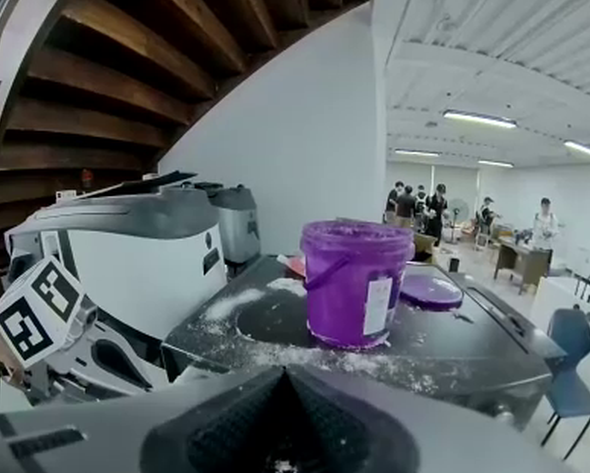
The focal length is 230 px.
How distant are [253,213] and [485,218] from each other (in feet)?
18.575

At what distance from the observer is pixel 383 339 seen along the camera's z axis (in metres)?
0.320

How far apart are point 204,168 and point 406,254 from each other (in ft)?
5.724

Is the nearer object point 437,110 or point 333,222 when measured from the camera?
point 333,222

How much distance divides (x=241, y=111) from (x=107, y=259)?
1475 millimetres

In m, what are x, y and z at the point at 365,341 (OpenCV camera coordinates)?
(0.103, 0.150, 0.304)

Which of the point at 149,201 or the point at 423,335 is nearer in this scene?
the point at 423,335

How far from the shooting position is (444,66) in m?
1.812

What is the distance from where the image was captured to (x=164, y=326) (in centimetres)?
50.8

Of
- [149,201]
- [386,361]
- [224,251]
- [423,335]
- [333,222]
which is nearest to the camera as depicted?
[386,361]

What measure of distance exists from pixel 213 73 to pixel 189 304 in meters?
1.591

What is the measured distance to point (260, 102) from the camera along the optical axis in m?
1.522

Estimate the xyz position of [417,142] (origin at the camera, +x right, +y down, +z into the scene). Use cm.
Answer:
(263.3, -205.3, 449.5)

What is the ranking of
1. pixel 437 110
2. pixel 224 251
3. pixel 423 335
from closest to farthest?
pixel 423 335
pixel 224 251
pixel 437 110

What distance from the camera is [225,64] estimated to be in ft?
4.252

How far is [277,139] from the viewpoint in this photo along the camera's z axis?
159.0cm

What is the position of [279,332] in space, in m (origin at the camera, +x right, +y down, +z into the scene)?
(-0.025, 0.153, 0.345)

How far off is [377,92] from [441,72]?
1626mm

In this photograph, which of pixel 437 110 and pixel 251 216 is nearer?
pixel 251 216

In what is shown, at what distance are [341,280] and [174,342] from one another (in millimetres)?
264

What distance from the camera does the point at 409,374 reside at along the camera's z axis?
247mm

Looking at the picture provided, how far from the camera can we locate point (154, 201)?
523 mm

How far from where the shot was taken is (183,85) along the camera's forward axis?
124.4cm
